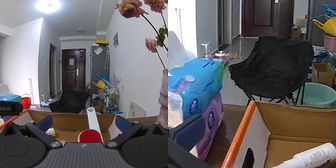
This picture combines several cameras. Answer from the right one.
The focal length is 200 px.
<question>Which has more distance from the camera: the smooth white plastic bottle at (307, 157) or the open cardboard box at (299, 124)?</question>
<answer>open cardboard box</answer>
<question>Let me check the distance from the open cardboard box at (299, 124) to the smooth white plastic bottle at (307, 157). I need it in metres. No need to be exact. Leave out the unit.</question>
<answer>0.07</answer>
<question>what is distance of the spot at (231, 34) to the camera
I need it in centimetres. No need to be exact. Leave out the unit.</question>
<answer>382</answer>
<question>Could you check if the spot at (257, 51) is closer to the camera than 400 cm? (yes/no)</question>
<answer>yes</answer>
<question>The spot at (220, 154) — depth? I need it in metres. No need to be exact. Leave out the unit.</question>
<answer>0.30</answer>
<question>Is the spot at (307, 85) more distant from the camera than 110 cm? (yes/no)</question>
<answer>yes</answer>
